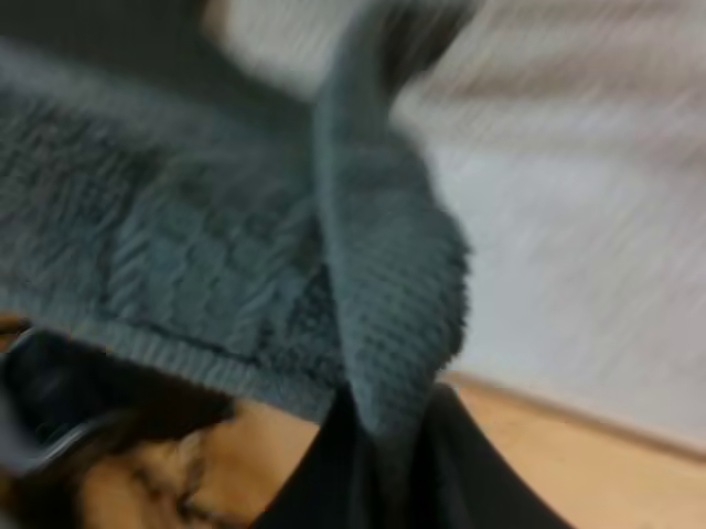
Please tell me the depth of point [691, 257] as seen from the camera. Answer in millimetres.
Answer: 313
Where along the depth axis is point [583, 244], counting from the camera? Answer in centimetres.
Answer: 34.4
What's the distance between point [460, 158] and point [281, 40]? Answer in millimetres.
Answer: 159
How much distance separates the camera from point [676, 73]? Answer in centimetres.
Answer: 30.4
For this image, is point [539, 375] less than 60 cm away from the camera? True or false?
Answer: True.
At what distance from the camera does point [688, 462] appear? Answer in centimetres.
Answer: 32.9
